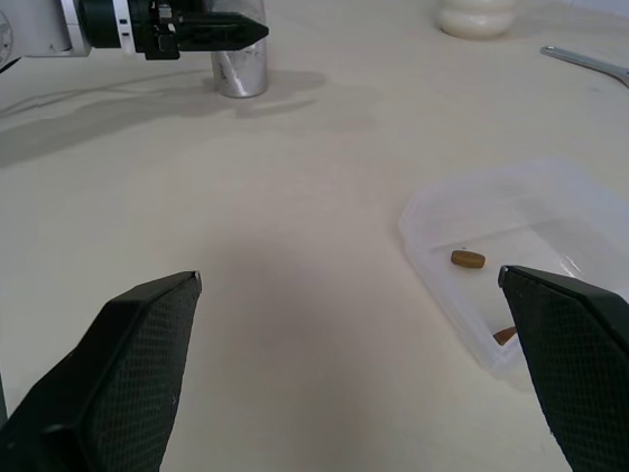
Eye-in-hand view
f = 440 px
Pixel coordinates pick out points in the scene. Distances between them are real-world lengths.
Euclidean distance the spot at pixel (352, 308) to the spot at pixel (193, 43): 9 in
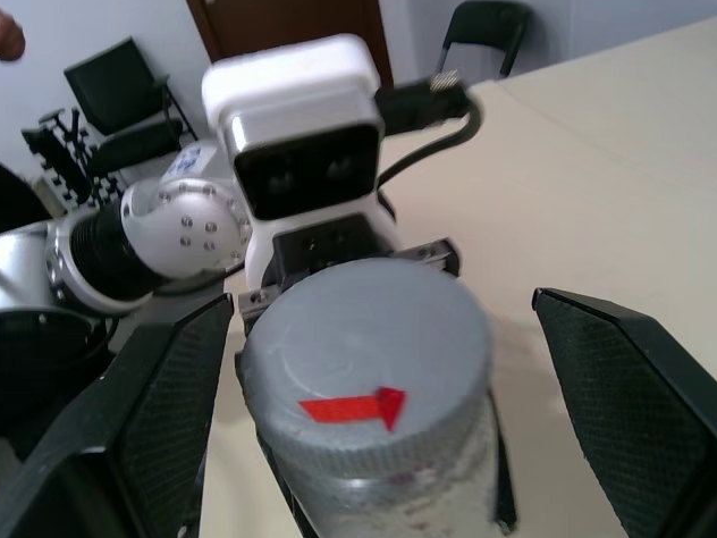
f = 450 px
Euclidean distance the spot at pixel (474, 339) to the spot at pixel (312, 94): 3 in
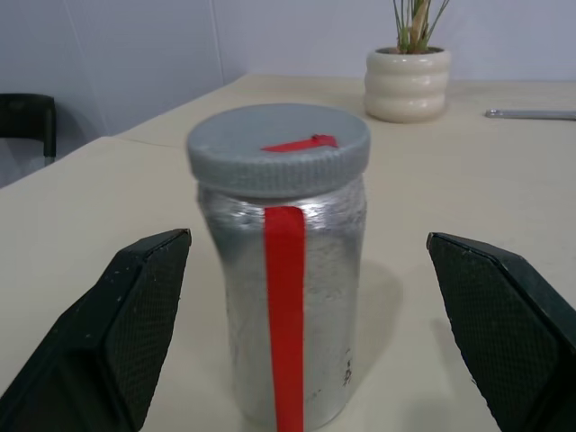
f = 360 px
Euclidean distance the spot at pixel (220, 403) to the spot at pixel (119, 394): 4 in
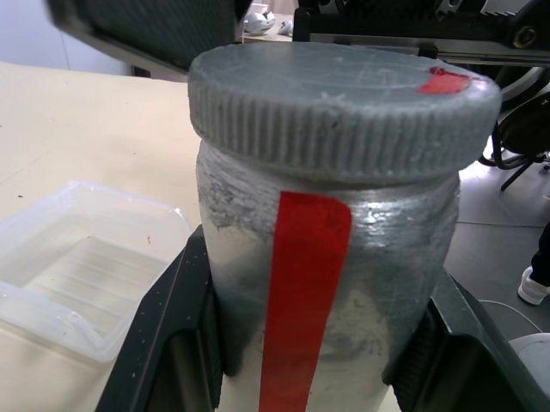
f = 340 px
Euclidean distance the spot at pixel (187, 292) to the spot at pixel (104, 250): 10 in
